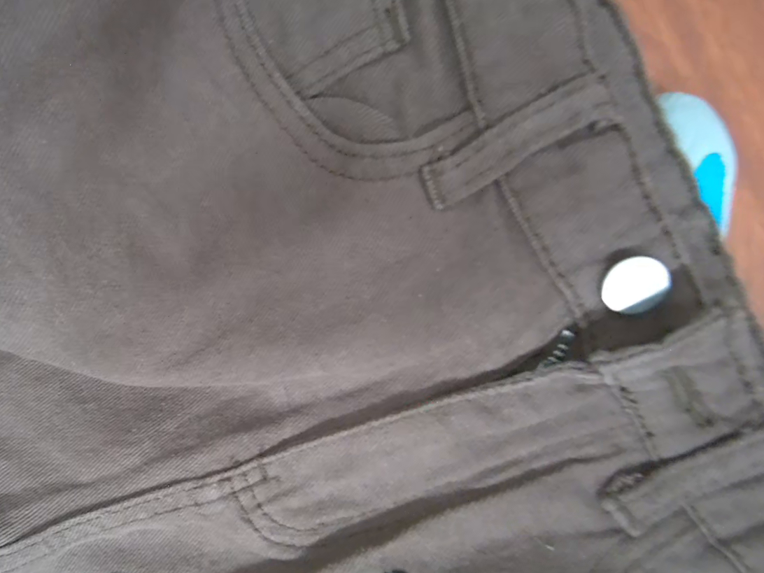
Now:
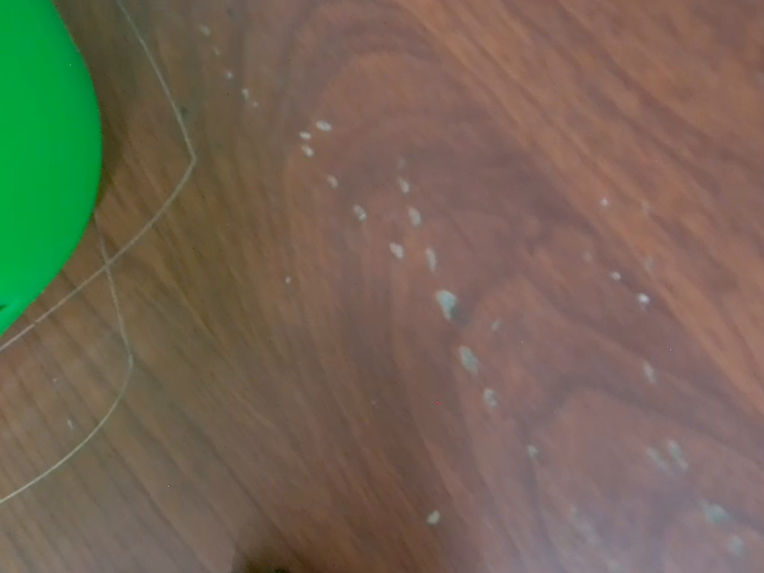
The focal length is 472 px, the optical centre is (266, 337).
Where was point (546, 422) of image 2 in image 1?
out of view
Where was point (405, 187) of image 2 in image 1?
out of view
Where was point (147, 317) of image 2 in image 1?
out of view
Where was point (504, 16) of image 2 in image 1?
out of view
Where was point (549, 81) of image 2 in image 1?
out of view
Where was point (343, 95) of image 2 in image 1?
out of view
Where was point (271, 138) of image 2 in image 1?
out of view
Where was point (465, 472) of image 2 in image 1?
out of view
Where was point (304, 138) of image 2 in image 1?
out of view
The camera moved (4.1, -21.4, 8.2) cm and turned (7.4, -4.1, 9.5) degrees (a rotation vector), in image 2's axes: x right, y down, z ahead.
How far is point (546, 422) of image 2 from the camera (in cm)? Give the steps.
In image 1: out of view, so can't triangulate
Estimated depth ≈ 8.6 cm
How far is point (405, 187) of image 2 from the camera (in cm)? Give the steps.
In image 1: out of view, so can't triangulate
Estimated depth ≈ 9.2 cm
